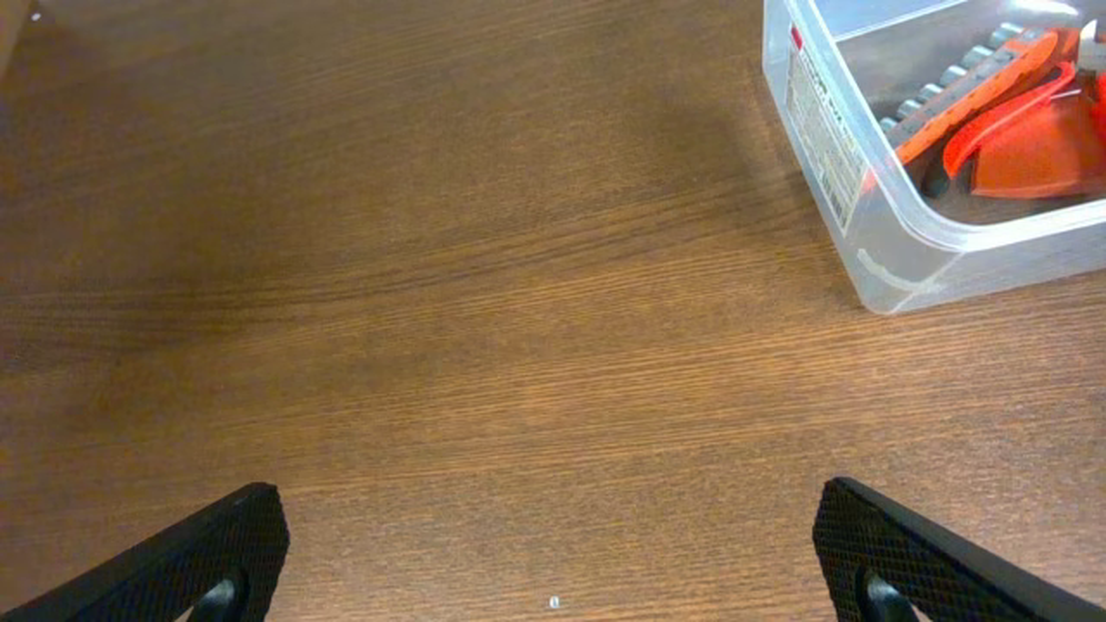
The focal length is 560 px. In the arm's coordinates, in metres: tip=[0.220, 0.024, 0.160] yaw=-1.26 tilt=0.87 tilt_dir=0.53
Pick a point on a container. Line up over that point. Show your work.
Container: at (920, 244)
Going straight down, the gripper lands at: (649, 527)
Gap right in the picture ≈ 0.101 m
Gap up in the picture ≈ 0.084 m
Picture right, in the arm's axes = (cos(yaw), sin(yaw)) = (cos(-1.26), sin(-1.26)) = (0.306, -0.952)
Picture up, in the arm's axes = (-sin(yaw), cos(yaw)) = (0.952, 0.306)
Move = gap right × picture right + gap up × picture up = 0.101 × (0.306, -0.952) + 0.084 × (0.952, 0.306) = (0.111, -0.070) m
Goal = tip + move = (0.220, 0.024) + (0.111, -0.070) = (0.331, -0.046) m
Distance to move = √(0.111² + (-0.070)²) = 0.131 m
Lined up already (within 0.02 m)? 0.131 ≥ 0.02, so no
